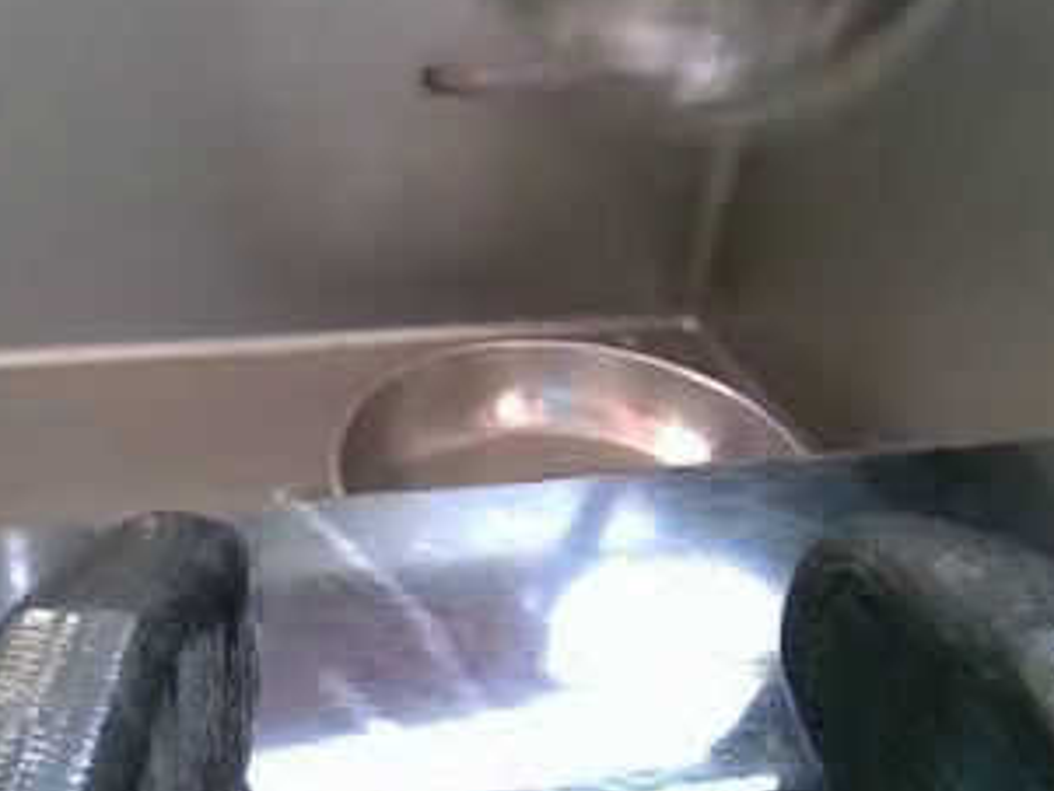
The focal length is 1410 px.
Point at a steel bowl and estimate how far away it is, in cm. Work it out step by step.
Pixel: (527, 411)
Endpoints: (347, 423), (742, 395)
Size in the image = sqrt((742 - 347)^2 + (423 - 395)^2) = 396 px
Real size ≈ 15.4 cm
Depth = focal length * real size / size in the image = 1410 * 15.4 / 396 = 54.8 cm
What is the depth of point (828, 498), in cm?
14.9
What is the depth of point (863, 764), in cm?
9.4
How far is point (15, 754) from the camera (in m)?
0.066
